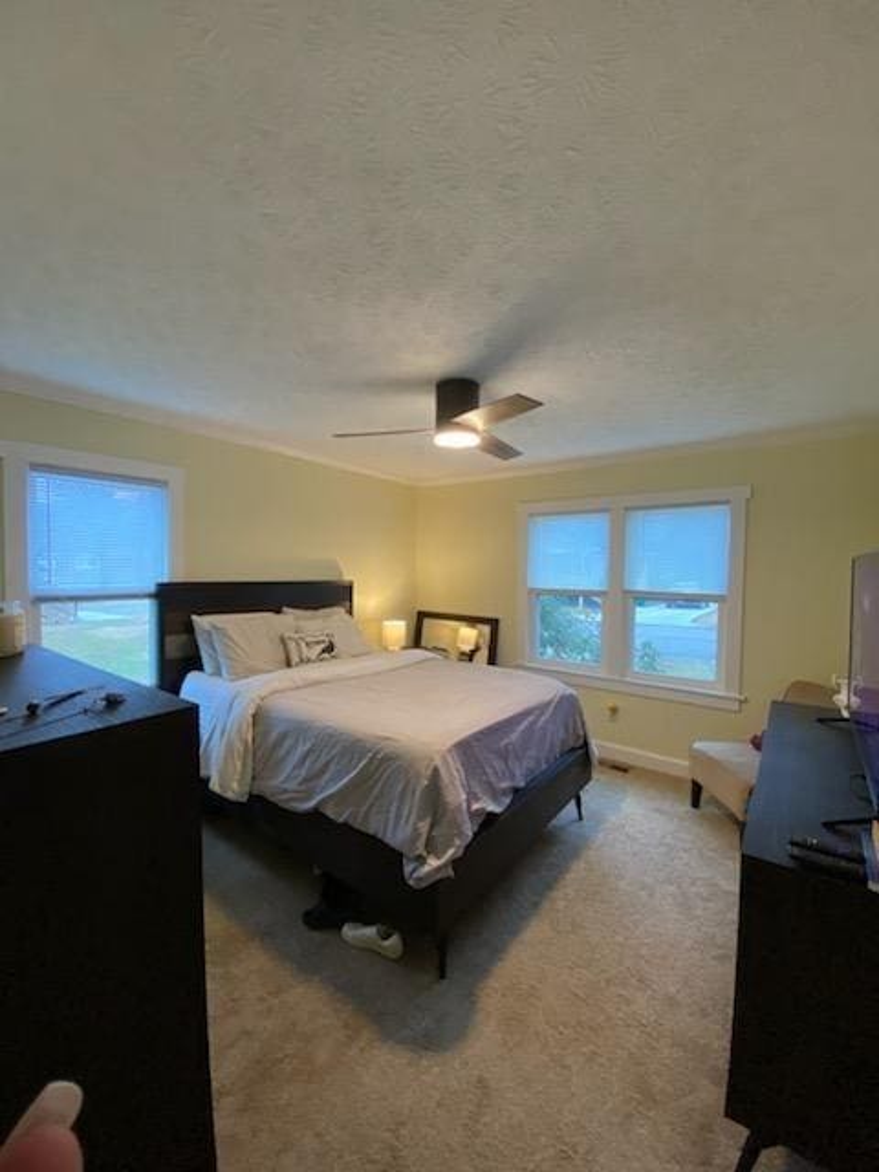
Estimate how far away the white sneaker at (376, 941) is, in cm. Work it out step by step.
Edge pixels: (342, 927), (403, 948)
Real span across the view ≈ 26.7 cm
Span in the image = √((403 − 342)² + (948 − 927)²) = 65 px
Focal length ≈ 510 px
Depth = focal length × real span / span in the image = 510 × 26.7 / 65 = 209.5 cm
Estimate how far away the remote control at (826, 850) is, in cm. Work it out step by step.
Edge pixels: (789, 841), (864, 855)
Real span across the view ≈ 18.0 cm
Span in the image = √((864 − 789)² + (855 − 841)²) = 76 px
Depth = focal length × real span / span in the image = 510 × 18.0 / 76 = 120.8 cm
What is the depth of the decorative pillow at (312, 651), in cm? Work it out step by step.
Edge pixels: (284, 652), (335, 642)
Real span across the view ≈ 35.8 cm
Span in the image = √((335 − 284)² + (652 − 642)²) = 52 px
Depth = focal length × real span / span in the image = 510 × 35.8 / 52 = 351.1 cm
